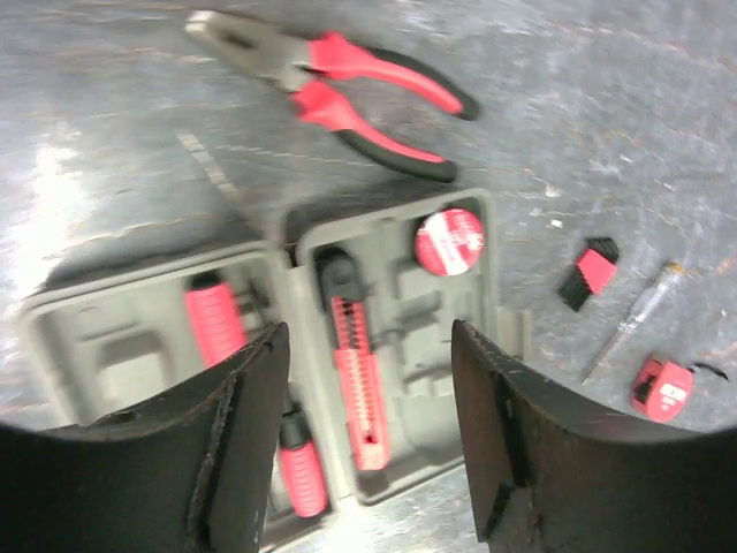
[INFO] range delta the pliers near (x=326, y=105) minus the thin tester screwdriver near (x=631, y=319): -17.7 centimeters
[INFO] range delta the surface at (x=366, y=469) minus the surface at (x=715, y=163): -8.1 centimeters
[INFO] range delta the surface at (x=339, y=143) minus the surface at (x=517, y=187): -5.7 centimeters
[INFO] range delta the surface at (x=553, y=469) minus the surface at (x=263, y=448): -4.8 centimeters
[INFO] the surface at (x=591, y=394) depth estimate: 40.7 centimeters
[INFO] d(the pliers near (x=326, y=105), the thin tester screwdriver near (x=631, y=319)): 33.1 centimeters
